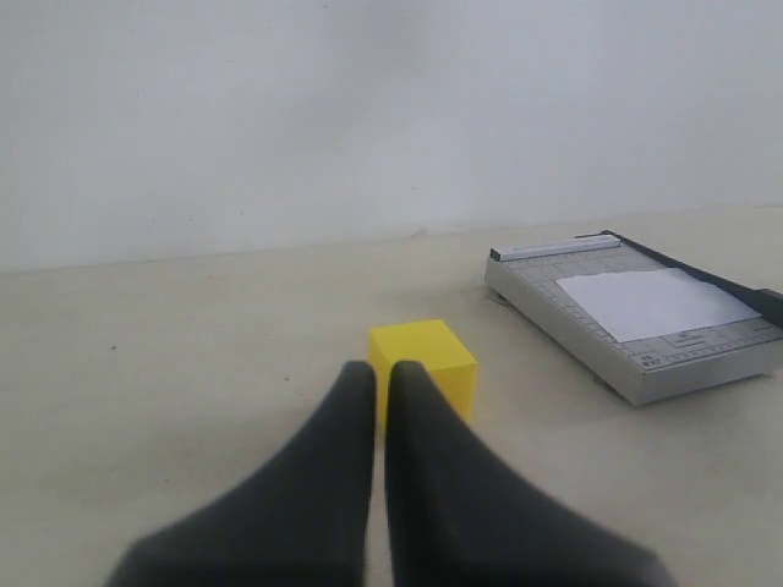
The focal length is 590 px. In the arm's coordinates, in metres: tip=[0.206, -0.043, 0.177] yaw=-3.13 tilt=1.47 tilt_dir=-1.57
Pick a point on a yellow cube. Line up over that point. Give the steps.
Yellow cube: pixel (428, 341)
Going straight down, the gripper lands: below the picture
Error right in the picture: about 0.050 m
Error up in the picture: about 0.262 m
Picture right, in the arm's axes = (cos(yaw), sin(yaw)) = (cos(-3.13), sin(-3.13)) = (-1.000, -0.012)
Picture up, in the arm's axes = (-sin(yaw), cos(yaw)) = (0.012, -1.000)
Move = error right * picture right + error up * picture up = 0.050 * (-1.000, -0.012) + 0.262 * (0.012, -1.000) = (-0.047, -0.263) m
New position = tip + move = (0.206, -0.043) + (-0.047, -0.263) = (0.159, -0.306) m
Distance to move = sqrt((-0.047)^2 + (-0.263)^2) = 0.267 m
Already lined up (within 0.02 m)? 0.267 >= 0.02, so no
